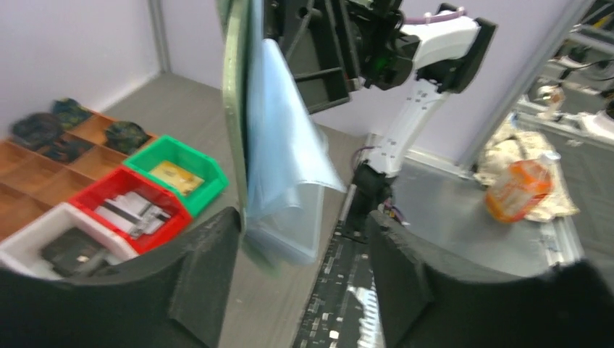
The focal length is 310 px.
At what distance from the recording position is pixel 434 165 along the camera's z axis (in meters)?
0.921

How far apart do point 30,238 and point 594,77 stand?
1.289 metres

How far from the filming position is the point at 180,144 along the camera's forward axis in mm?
705

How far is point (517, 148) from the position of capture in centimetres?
87.8

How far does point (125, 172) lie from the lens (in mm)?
632

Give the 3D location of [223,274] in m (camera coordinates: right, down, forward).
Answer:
(-0.033, 0.038, 0.122)

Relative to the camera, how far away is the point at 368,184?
2.140 ft

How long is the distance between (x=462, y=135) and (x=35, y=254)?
100.2 cm

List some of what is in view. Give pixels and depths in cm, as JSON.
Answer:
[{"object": "holder", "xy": [235, 109], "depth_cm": 12.8}]

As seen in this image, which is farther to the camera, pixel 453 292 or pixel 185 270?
pixel 185 270

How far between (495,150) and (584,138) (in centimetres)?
59.5

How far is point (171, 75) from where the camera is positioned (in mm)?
1037

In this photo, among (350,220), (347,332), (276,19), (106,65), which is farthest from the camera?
(106,65)

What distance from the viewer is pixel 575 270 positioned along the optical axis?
1.52 inches

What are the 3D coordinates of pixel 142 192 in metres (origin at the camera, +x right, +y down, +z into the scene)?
(-0.341, 0.034, 0.645)

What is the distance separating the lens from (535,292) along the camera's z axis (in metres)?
0.044

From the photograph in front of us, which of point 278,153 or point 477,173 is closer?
point 278,153

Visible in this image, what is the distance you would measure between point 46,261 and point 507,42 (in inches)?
40.44
